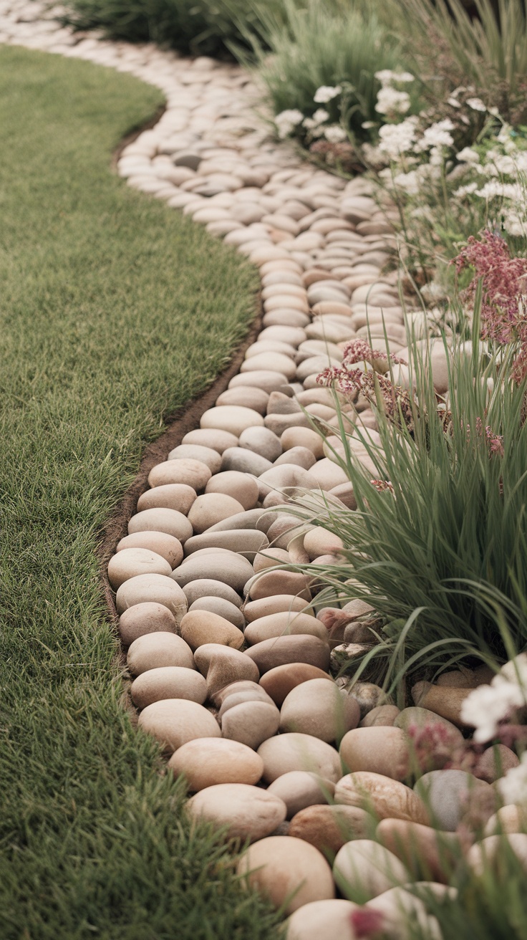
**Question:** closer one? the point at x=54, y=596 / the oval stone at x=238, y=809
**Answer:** The oval stone at x=238, y=809.

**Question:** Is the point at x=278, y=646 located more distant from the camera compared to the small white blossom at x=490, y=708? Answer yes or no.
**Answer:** Yes.

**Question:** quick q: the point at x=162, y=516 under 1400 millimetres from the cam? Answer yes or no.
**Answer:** No.

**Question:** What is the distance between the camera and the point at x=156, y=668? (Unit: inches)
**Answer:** Approx. 72.2 inches.

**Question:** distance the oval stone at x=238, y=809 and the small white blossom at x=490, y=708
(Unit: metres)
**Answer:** Approx. 0.488 metres.

